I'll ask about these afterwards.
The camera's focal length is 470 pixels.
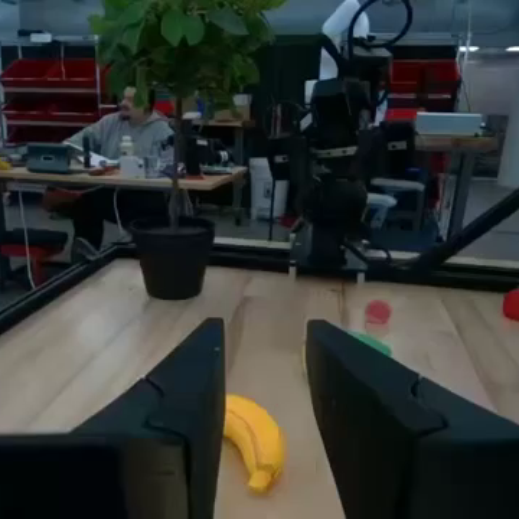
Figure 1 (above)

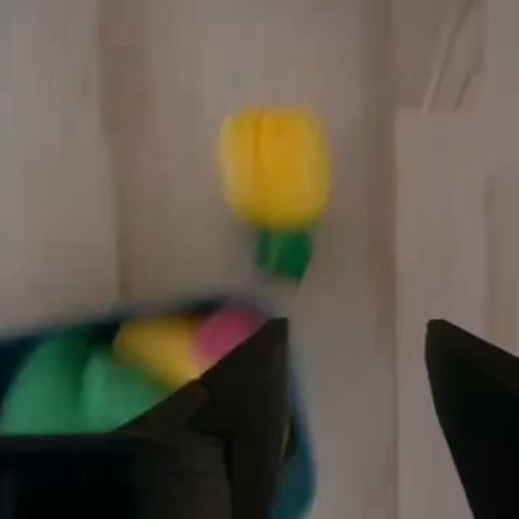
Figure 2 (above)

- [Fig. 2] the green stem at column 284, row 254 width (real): 0.025 metres.
